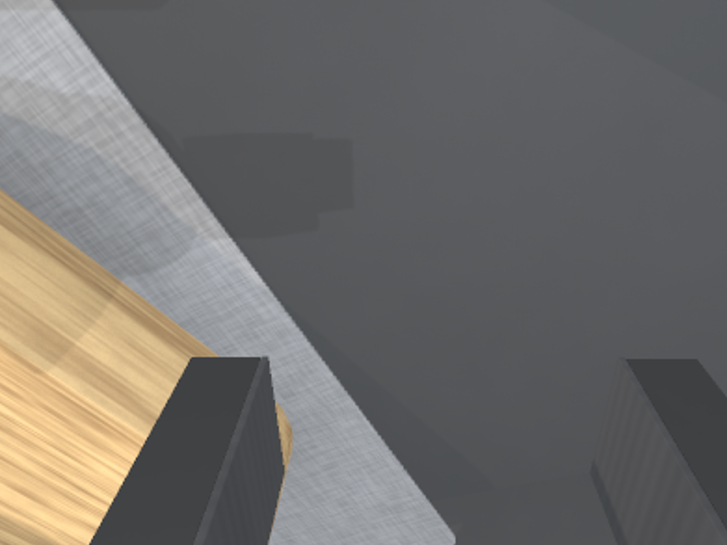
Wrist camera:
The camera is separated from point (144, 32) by 18.3 cm.
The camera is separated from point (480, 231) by 21.1 cm.
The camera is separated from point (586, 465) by 27.7 cm.
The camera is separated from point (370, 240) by 21.8 cm.
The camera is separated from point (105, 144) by 20.5 cm.
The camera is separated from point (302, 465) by 29.3 cm.
